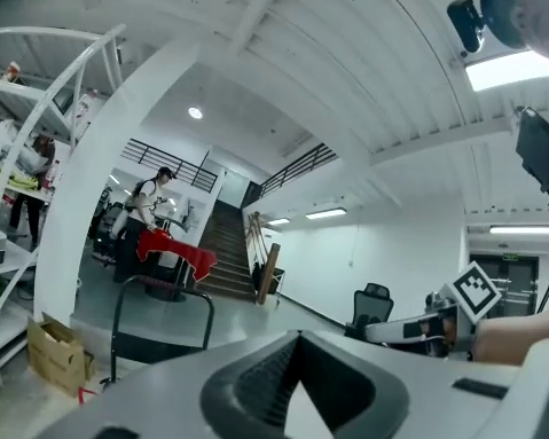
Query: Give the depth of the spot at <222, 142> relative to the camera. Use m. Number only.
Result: 6.72
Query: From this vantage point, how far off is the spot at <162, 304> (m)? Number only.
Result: 1.76
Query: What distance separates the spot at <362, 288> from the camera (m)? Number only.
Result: 2.69
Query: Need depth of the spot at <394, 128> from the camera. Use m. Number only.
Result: 1.62
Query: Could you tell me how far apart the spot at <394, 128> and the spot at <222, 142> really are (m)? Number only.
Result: 6.43
